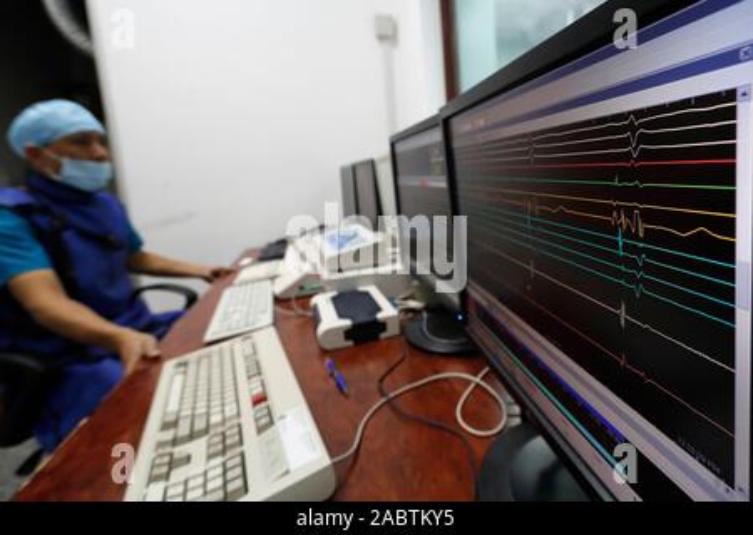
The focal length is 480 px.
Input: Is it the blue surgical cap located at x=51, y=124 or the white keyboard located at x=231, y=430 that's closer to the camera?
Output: The white keyboard sits closer.
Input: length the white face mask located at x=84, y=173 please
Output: I make the white face mask located at x=84, y=173 about 17.9 centimeters.
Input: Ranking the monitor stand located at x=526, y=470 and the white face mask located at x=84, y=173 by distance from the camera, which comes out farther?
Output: It's the white face mask.
